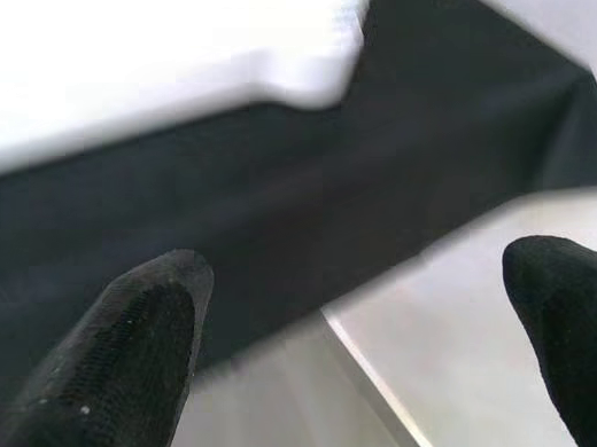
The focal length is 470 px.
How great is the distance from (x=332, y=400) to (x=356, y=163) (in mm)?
687

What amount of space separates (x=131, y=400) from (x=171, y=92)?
168mm

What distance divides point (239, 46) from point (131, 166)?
71mm

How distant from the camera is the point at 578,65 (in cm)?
34.9

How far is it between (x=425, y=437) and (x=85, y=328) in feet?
2.800

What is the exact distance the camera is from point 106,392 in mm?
63

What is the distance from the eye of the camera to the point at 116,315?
72 mm

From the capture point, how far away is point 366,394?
0.844 meters

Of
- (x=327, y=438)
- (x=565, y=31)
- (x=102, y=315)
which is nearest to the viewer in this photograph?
(x=102, y=315)

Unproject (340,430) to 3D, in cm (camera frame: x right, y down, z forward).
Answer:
(7.4, 36.1, 82.2)

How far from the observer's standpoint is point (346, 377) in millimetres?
854

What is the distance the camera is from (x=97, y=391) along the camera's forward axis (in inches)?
2.45

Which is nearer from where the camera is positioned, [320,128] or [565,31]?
[320,128]

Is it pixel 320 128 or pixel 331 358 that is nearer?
pixel 320 128

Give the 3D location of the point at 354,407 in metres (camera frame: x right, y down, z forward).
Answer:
(0.100, 0.327, 0.837)

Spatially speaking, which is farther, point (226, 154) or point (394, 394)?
point (394, 394)

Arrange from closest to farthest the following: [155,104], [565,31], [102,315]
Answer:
[102,315] < [155,104] < [565,31]

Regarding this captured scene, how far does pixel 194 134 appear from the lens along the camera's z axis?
0.733 ft

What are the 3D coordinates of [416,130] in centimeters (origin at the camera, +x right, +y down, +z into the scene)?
(6.7, -5.3, 26.4)

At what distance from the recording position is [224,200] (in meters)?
0.209

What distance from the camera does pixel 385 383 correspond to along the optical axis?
0.833 metres

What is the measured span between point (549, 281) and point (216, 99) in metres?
0.182

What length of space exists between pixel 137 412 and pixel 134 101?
16.2cm
